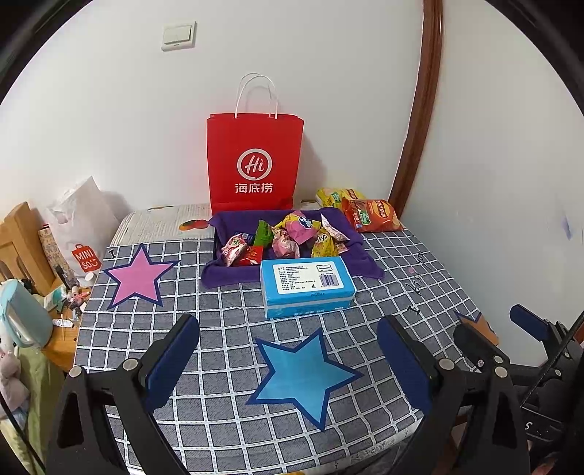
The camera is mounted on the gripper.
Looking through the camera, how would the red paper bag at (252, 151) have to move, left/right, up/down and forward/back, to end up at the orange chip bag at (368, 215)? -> right: 308 mm, down: 131 mm, forward: 118 mm
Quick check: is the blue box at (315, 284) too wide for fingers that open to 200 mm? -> nope
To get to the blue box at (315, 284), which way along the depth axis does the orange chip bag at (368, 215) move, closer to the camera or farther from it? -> closer
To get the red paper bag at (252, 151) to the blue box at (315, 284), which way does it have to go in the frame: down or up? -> down
